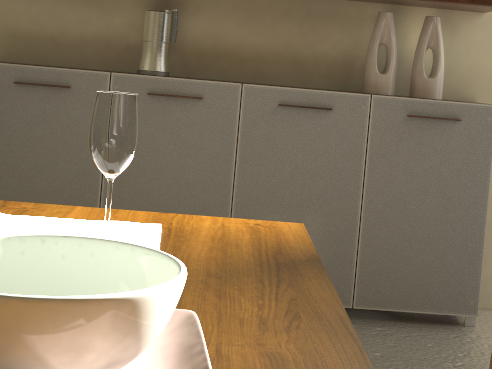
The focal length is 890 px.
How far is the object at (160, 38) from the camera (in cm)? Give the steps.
Edge pixels: (164, 10), (155, 75)
Actual span ≈ 30.4 cm
Span in pixels = √((164 - 155)² + (75 - 10)²) = 66 px
Depth = focal length · actual span / span in pixels = 890 · 30.4 / 66 = 409.9 cm
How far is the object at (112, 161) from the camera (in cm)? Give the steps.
Edge pixels: (108, 90), (108, 220)
Actual span ≈ 19.5 cm
Span in pixels = 220 - 90 = 130 px
Depth = focal length · actual span / span in pixels = 890 · 19.5 / 130 = 133.5 cm
